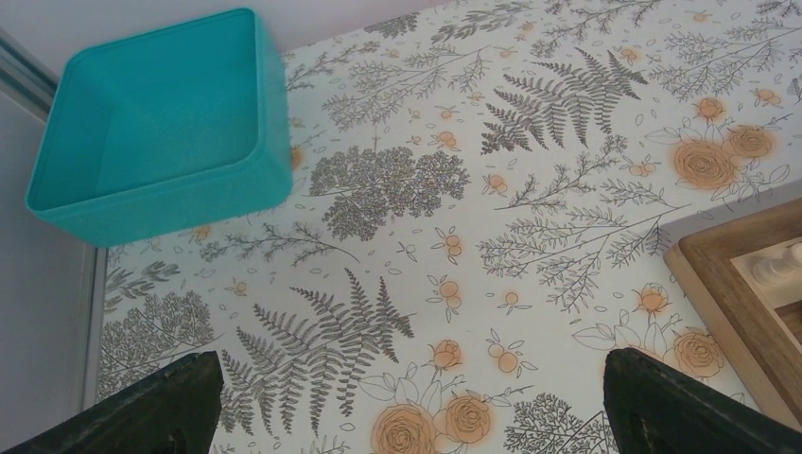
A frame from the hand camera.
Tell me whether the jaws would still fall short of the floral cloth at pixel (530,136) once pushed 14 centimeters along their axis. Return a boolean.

true

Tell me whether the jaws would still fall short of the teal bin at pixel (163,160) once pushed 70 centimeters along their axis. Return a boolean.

false

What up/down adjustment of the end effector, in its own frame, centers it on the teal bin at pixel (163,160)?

3.1 centimeters down

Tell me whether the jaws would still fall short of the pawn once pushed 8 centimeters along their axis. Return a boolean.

true

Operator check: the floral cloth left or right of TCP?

right

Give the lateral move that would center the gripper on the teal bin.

22.6 centimeters left

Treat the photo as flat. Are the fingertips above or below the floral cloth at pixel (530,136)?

below

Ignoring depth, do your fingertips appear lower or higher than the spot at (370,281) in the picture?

lower

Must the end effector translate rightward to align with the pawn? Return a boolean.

true

